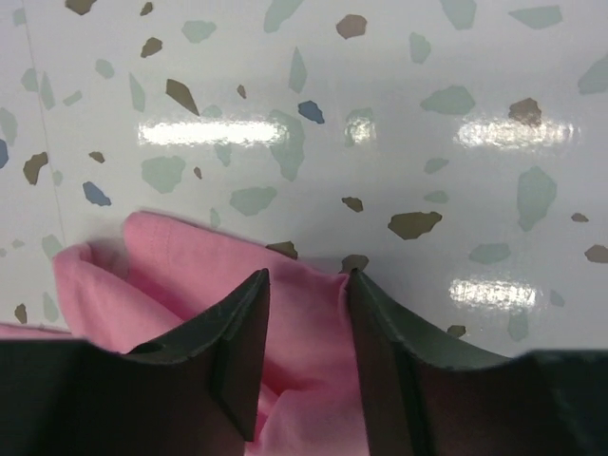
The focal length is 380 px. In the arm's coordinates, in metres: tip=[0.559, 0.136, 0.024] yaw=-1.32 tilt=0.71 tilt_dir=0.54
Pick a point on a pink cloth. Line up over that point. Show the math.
Pink cloth: pixel (184, 270)
Spot straight below the gripper: (311, 274)
Gap right in the picture ≈ -0.058 m
Gap up in the picture ≈ -0.002 m
Picture right, in the arm's axes = (cos(yaw), sin(yaw)) = (cos(-1.32), sin(-1.32)) = (0.248, -0.969)
Picture up, in the arm's axes = (-sin(yaw), cos(yaw)) = (0.969, 0.248)
Move = gap right × picture right + gap up × picture up = -0.058 × (0.248, -0.969) + (-0.002) × (0.969, 0.248) = (-0.016, 0.056) m
New position = tip + move = (0.559, 0.136) + (-0.016, 0.056) = (0.543, 0.192) m
Distance to move = √((-0.016)² + 0.056²) = 0.058 m
Lined up before the move (within 0.02 m)? 0.058 ≥ 0.02, so no
